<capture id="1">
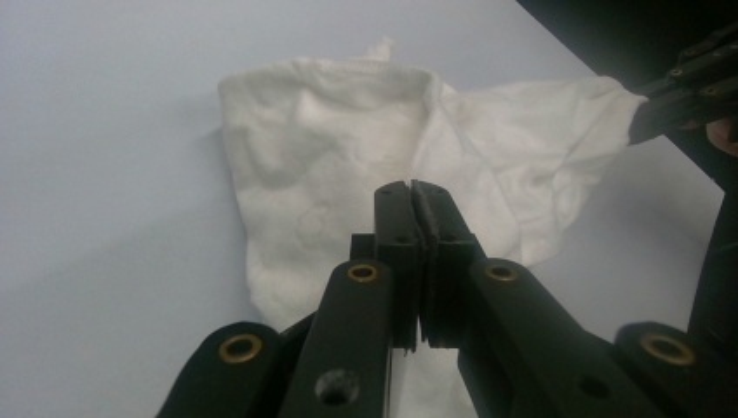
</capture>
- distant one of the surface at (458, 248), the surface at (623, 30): the surface at (623, 30)
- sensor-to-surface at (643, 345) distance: 0.06 metres
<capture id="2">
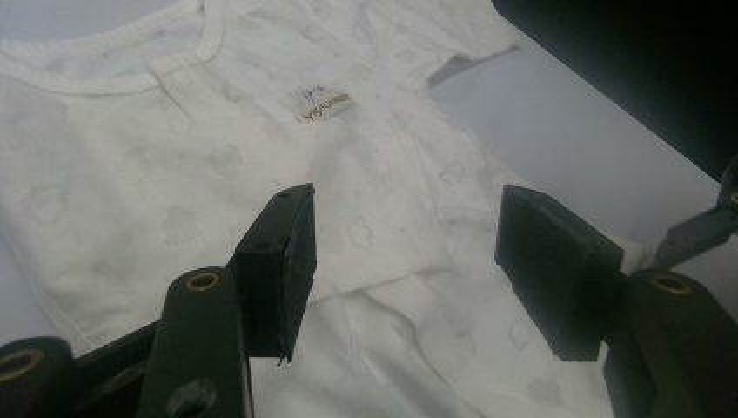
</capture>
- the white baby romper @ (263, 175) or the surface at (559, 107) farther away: the surface at (559, 107)
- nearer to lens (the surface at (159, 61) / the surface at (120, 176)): the surface at (120, 176)
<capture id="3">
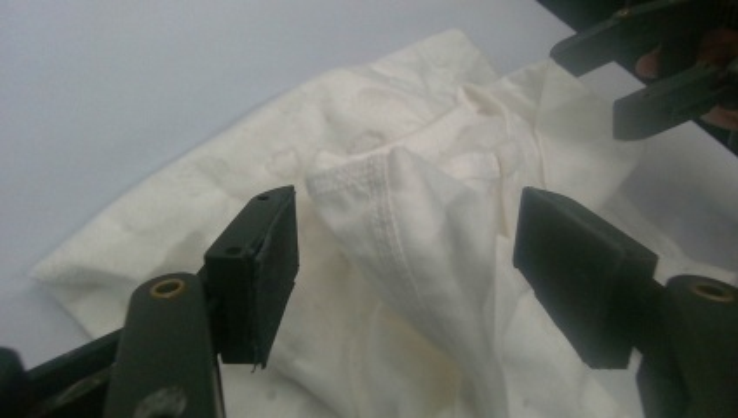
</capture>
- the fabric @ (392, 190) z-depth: 0.10 metres
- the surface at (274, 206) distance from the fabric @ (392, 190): 0.03 metres
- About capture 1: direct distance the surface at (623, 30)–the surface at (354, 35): 0.35 metres
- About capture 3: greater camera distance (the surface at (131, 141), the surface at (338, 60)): the surface at (338, 60)
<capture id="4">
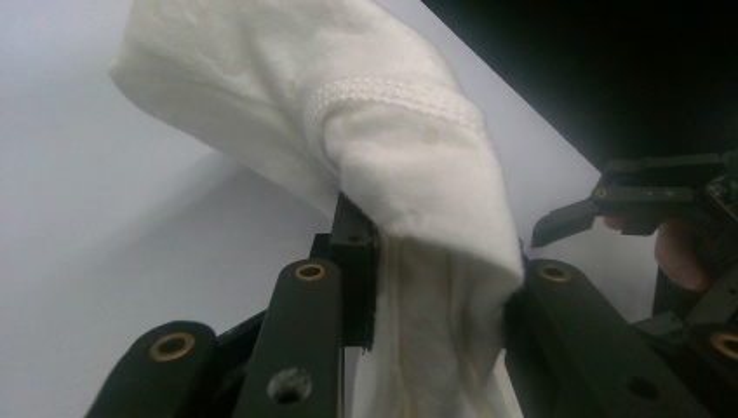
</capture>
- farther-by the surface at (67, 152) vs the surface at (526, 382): 0.10 metres
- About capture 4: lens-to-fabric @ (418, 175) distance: 0.08 metres
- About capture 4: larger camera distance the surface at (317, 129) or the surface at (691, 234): the surface at (691, 234)
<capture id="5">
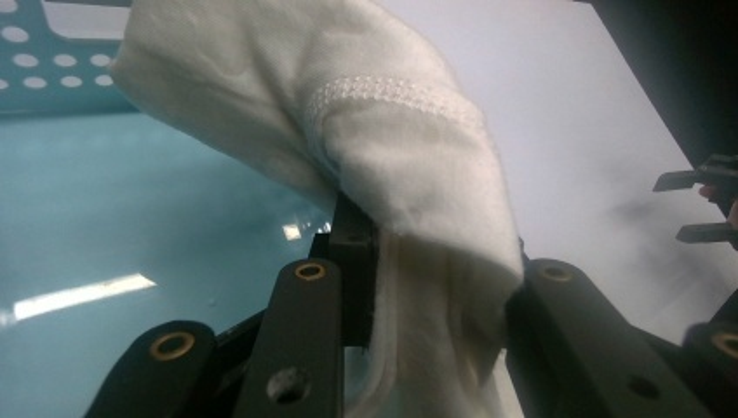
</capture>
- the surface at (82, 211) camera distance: 0.20 metres
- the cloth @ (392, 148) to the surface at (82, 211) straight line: 0.20 metres
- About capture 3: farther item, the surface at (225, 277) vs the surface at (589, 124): the surface at (589, 124)
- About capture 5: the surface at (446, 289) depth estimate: 0.08 metres
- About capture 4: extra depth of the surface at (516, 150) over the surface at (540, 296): 0.27 metres
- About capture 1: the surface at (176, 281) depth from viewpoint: 0.17 metres
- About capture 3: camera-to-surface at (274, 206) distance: 0.09 metres
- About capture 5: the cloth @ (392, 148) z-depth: 0.08 metres
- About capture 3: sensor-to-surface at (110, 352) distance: 0.06 metres
